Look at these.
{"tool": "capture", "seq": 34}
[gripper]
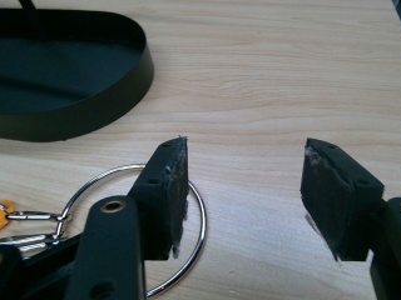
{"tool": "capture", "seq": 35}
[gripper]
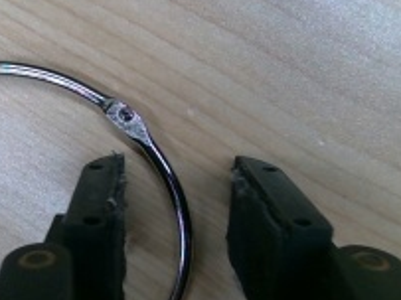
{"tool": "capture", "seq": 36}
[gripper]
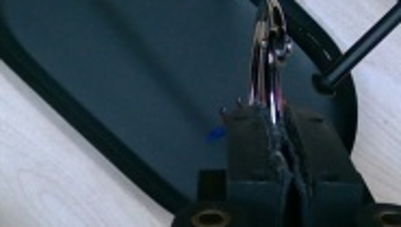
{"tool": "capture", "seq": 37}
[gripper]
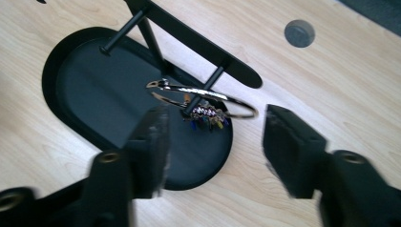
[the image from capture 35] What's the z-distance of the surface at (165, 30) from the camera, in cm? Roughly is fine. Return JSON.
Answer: {"answer_cm": 11}
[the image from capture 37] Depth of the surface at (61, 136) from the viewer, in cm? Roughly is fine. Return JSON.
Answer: {"answer_cm": 31}
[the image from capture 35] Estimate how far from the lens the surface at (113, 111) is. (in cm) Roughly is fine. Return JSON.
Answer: {"answer_cm": 10}
